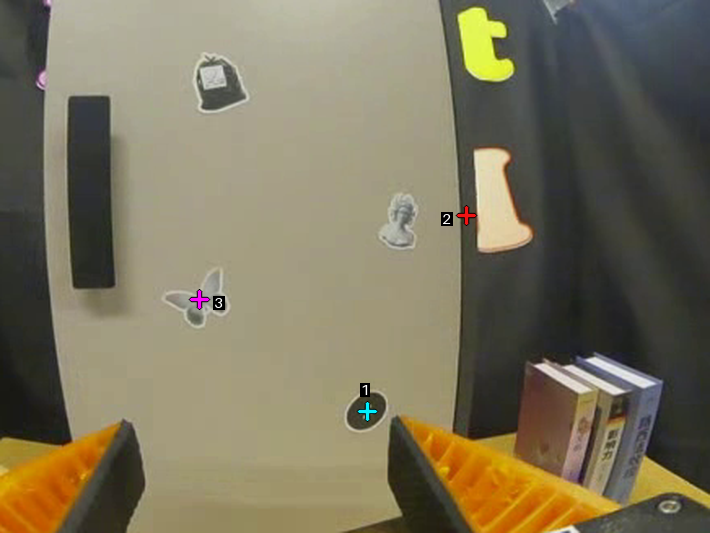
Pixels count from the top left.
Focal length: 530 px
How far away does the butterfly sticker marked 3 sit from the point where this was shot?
approximately 33.2 cm
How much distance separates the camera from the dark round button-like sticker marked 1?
approximately 41.7 cm
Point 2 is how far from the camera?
approximately 45.3 cm
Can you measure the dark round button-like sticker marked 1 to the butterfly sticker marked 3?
approximately 17.7 cm
